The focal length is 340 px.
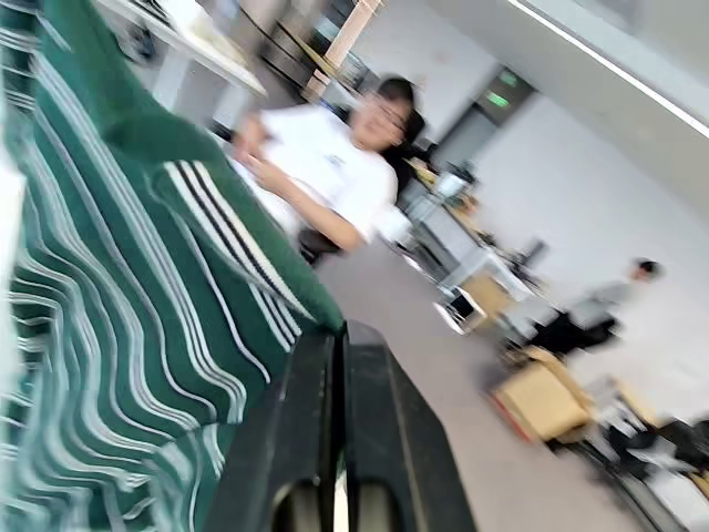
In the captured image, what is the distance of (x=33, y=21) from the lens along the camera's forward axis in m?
0.10

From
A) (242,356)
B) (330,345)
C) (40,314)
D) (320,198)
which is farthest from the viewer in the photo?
(320,198)

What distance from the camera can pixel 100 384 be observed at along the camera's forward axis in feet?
0.47

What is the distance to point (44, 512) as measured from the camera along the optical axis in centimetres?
18.5

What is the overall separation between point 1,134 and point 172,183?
4.26 inches

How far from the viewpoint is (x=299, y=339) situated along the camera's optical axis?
8.0 cm

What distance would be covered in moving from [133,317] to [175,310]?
0.03 meters

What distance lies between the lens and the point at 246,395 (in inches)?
4.44

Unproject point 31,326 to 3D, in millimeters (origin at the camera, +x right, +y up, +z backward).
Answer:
(-167, -19, -174)

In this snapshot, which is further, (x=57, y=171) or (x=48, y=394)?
(x=48, y=394)

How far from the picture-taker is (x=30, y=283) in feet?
0.51

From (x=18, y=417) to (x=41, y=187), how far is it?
0.487 ft

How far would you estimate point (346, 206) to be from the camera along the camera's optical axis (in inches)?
42.40

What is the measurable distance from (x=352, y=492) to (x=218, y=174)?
7.4 cm

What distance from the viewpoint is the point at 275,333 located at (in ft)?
0.32

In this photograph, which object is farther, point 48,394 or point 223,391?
point 48,394

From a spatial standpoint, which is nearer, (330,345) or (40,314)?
(330,345)

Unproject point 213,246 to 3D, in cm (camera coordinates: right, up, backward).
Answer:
(-3.7, 1.2, -9.1)

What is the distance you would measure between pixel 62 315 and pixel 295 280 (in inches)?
5.47

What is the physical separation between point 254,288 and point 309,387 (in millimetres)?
38

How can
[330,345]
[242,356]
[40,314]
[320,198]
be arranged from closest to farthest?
[330,345]
[242,356]
[40,314]
[320,198]

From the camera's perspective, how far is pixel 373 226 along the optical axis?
111.4 cm

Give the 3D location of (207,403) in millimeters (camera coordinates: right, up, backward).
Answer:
(-52, -41, -121)
